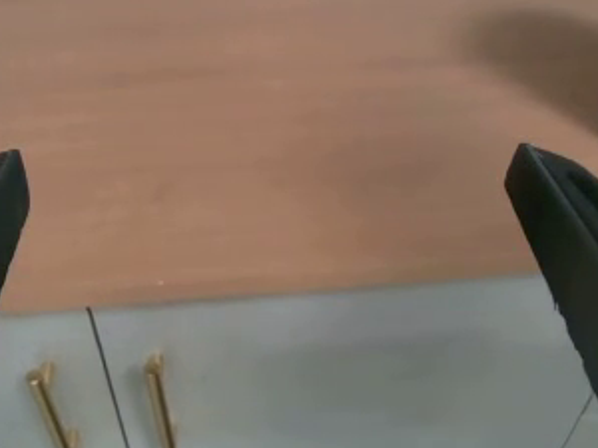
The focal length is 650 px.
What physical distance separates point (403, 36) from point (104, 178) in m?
0.346

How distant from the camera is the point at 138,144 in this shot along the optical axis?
0.511 meters

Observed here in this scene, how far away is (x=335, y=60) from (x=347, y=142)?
136mm

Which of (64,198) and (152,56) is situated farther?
(152,56)

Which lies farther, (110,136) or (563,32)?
(563,32)

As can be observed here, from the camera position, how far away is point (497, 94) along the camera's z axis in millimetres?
582

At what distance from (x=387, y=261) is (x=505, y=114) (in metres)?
0.208

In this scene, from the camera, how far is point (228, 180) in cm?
48.3

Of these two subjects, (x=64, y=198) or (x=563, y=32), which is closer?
(x=64, y=198)

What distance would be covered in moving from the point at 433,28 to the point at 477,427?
392mm

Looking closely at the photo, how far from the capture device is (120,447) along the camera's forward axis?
0.539 metres

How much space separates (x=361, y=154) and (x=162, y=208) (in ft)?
0.528

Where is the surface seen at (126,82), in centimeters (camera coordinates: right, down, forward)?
(-15.9, -13.1, 58.2)

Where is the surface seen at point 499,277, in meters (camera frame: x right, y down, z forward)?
(0.126, 0.034, 0.434)

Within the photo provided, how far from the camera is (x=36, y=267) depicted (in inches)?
16.10

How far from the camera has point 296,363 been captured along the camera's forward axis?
0.482m

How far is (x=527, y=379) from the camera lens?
22.53 inches

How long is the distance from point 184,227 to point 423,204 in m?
0.168

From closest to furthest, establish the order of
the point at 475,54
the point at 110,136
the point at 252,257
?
the point at 252,257, the point at 110,136, the point at 475,54

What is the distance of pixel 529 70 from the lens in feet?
2.015

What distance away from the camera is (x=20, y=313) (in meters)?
0.385

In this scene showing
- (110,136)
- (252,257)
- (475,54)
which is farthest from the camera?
(475,54)

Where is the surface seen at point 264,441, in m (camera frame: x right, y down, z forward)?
(-0.032, 0.188, 0.574)
